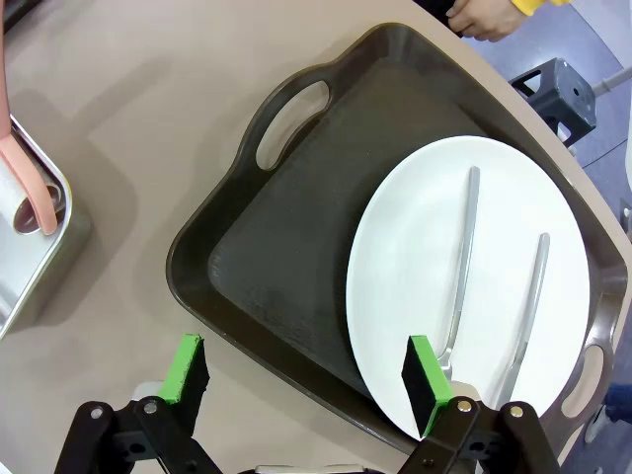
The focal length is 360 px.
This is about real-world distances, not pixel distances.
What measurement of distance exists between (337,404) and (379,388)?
0.104ft

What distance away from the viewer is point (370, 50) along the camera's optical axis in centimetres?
26.9

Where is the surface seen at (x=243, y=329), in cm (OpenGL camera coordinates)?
(-5.0, -5.7, -22.9)

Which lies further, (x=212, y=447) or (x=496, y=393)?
(x=496, y=393)

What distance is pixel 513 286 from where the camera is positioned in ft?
0.918

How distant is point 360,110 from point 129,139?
0.182 m

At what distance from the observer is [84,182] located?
0.724 ft

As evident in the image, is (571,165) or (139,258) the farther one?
(571,165)

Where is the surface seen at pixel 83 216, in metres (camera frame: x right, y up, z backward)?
(-0.162, 0.018, -0.208)

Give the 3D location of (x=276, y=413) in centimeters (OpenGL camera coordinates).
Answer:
(-3.0, -12.0, -23.2)

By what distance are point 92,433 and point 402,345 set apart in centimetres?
21.2

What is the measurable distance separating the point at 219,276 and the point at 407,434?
0.181 meters

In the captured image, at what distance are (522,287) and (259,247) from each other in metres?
0.230

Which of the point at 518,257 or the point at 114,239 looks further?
the point at 518,257

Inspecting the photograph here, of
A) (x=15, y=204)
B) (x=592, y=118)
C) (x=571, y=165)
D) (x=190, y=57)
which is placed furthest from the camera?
(x=592, y=118)

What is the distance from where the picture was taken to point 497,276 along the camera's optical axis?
0.908 ft

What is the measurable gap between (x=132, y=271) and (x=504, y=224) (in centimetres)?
29.8

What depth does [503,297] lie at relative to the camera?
0.906 feet

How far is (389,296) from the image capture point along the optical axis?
24.7cm

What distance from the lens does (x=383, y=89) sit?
28.0 cm

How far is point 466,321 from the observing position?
0.871 feet

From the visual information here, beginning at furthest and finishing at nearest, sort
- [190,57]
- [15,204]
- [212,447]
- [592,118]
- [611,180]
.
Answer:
[611,180] → [592,118] → [190,57] → [212,447] → [15,204]

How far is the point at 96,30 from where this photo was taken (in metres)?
0.233
